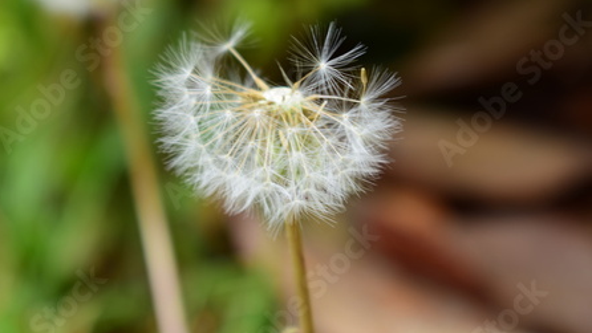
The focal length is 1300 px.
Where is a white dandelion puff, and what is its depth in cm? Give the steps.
Location: (276, 128)
Opposite edges: (157, 112), (388, 138)
Span in pixels = sqrt((388 - 157)^2 + (138 - 112)^2) = 232 px
Actual span: about 4.0 cm
Depth = focal length * actual span / span in pixels = 1300 * 4.0 / 232 = 22.4 cm
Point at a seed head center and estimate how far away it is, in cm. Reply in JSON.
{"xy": [283, 97], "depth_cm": 20.8}
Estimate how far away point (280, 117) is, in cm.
21.2
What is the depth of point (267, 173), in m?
0.220
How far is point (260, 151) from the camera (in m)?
0.221
